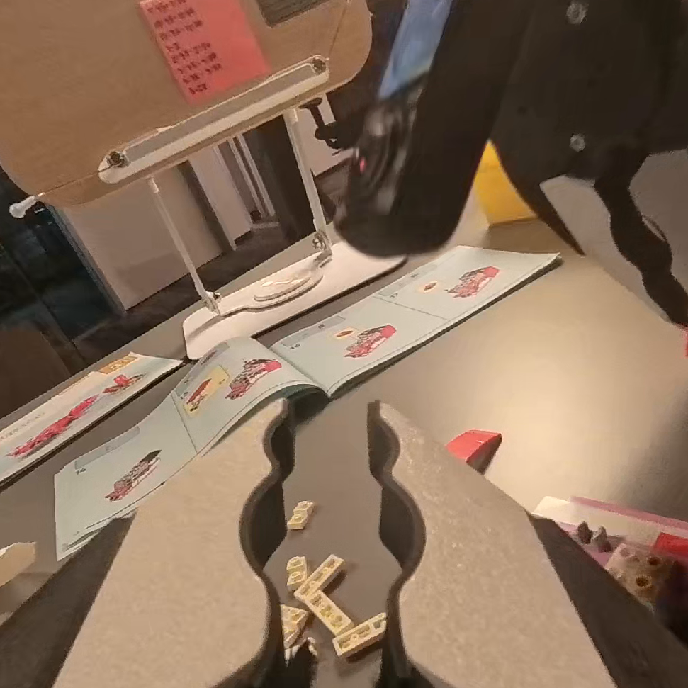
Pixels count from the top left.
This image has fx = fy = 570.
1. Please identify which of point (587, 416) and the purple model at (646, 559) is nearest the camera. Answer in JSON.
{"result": "purple model at (646, 559)"}
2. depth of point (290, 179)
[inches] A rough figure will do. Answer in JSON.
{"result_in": 126}
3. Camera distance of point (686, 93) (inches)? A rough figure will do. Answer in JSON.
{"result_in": 7}
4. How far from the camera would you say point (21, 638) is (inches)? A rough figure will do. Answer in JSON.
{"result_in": 3}
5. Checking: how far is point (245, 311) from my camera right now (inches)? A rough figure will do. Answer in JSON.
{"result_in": 23}
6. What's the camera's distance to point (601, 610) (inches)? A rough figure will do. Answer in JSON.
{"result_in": 3}
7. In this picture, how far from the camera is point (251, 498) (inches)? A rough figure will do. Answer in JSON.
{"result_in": 4}
